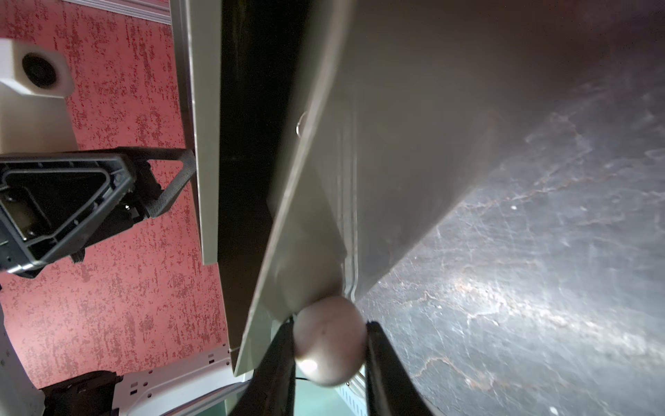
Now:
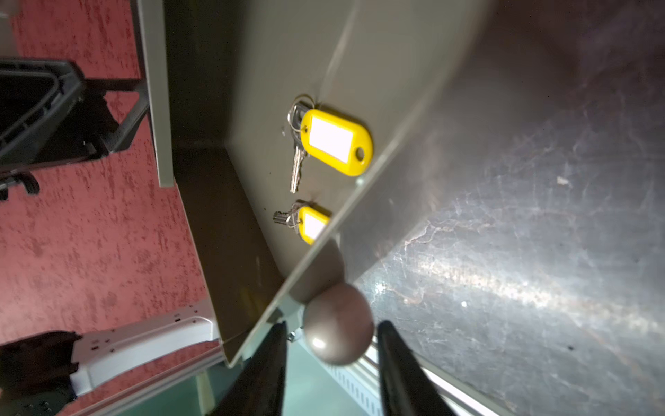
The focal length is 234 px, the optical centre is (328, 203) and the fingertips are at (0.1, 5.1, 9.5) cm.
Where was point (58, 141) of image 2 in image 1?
[104, 224]
